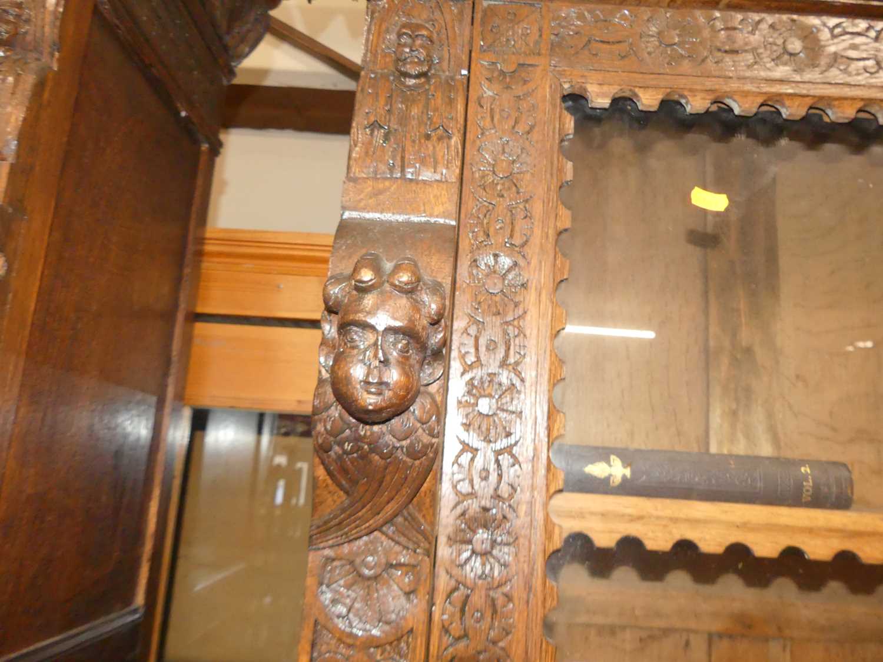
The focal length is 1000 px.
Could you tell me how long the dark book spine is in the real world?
Probably 8.7 inches.

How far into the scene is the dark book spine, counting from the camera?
Roughly 28.7 inches.

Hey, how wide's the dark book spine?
My estimate is 1.3 inches.

